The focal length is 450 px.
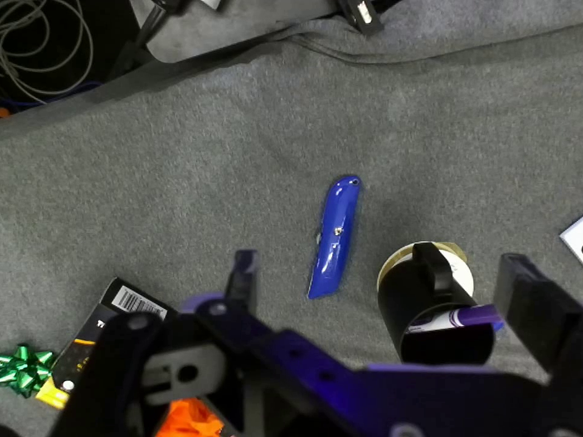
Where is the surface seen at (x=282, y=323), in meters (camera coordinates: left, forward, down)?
(0.010, 0.499, 0.118)

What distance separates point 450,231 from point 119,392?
1.433 feet

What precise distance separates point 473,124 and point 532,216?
0.404 ft

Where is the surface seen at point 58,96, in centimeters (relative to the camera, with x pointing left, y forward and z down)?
(59.2, 114.7, -31.0)

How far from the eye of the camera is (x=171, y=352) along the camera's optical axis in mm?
108

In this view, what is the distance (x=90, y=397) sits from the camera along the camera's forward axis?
0.08 metres

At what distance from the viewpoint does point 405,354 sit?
16.01 inches

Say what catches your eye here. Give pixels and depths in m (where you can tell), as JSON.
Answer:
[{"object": "purple marker", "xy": [456, 317], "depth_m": 0.361}, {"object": "gold-rimmed spool", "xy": [462, 271]}, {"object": "blue utility knife", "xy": [334, 237], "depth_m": 0.457}]

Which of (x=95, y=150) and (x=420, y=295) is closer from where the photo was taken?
(x=420, y=295)

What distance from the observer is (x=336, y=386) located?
3.19 inches

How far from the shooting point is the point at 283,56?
0.42 meters

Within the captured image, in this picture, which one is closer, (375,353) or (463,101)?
(463,101)

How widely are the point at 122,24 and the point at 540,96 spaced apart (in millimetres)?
1001

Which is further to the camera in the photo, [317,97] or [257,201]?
[257,201]

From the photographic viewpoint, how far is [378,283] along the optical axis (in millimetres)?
479

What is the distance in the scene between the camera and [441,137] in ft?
1.45

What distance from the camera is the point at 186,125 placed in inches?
16.98

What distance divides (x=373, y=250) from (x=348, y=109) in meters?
0.15
